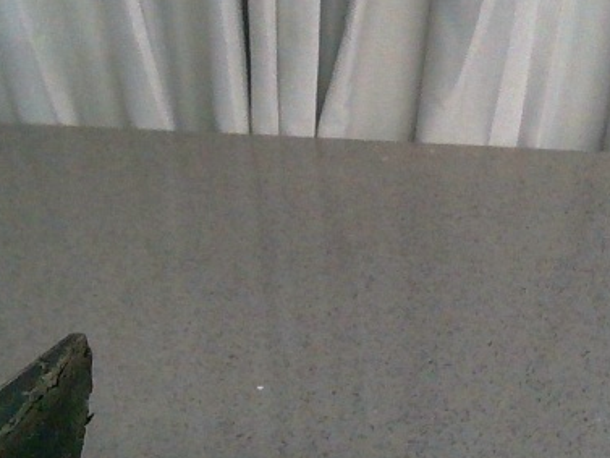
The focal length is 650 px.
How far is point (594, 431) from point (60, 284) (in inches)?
14.73

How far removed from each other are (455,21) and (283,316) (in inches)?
12.10

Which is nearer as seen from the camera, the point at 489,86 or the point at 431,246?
the point at 431,246

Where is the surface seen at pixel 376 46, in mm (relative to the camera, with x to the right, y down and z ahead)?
(69, -177, 618)

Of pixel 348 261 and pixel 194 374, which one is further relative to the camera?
pixel 348 261

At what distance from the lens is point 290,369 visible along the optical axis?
0.40 meters

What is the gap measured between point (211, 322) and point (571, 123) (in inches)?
16.34

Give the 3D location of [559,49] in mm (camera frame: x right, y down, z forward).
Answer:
(232, -164, 581)

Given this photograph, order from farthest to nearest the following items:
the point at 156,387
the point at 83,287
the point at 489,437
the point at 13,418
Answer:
the point at 83,287 → the point at 156,387 → the point at 489,437 → the point at 13,418

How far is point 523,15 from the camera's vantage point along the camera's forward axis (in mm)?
548

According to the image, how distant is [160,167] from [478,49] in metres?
0.32

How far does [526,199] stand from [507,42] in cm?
14.0

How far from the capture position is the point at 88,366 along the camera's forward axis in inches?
3.86

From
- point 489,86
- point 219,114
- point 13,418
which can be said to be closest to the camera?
point 13,418

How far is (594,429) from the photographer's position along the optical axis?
356 millimetres

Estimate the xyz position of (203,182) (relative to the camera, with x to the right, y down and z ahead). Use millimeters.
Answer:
(-96, -45, 610)

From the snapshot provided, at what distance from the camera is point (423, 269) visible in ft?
1.59

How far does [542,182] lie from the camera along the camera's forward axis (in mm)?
584

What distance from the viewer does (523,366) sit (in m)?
0.40

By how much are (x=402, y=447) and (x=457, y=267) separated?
170 millimetres

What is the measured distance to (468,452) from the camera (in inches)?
13.67

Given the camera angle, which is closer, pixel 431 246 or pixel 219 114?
pixel 431 246

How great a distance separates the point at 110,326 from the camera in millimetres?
443
